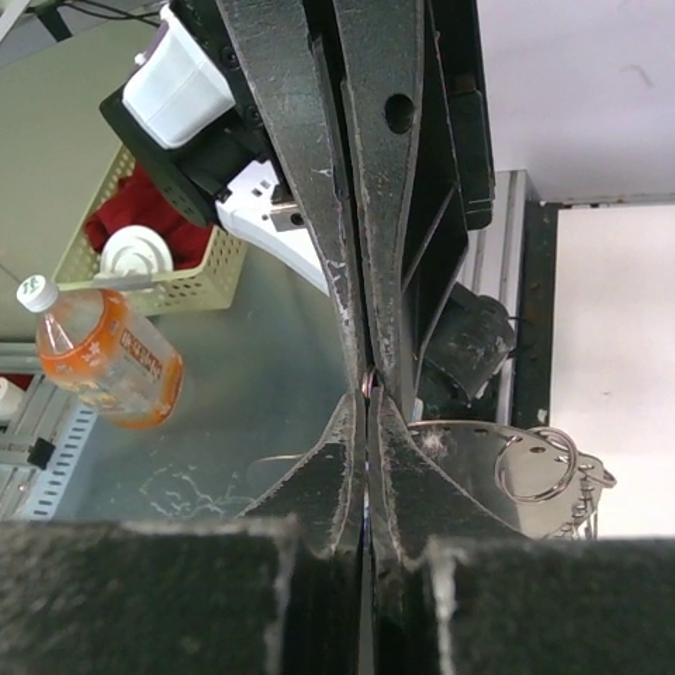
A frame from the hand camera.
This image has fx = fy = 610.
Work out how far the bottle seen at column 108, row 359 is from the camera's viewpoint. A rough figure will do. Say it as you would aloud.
five hundred sixty-five millimetres

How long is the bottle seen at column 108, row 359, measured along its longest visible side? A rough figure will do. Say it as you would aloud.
one hundred ninety-three millimetres

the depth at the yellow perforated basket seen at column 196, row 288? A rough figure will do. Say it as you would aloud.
seven hundred millimetres

